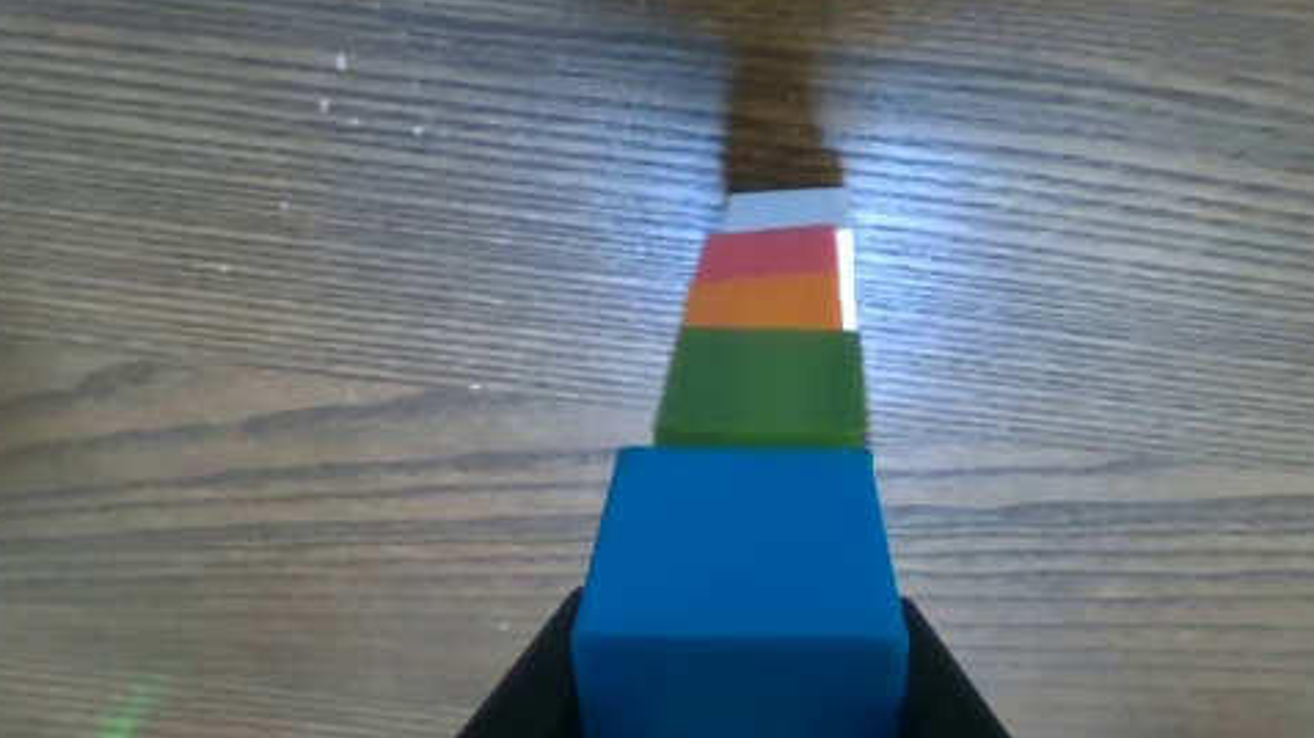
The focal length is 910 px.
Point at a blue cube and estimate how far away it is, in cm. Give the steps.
Pixel: (739, 640)
Edges: (574, 648), (904, 648)
Apparent span = 904 − 574 = 330 px
Actual span ≈ 2.7 cm
Distance = focal length × actual span / apparent span = 910 × 2.7 / 330 = 7.4 cm
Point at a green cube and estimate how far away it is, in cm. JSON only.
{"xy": [764, 386], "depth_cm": 11.2}
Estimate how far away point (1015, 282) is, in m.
0.208
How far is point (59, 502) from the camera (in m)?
0.253
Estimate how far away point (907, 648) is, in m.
0.073
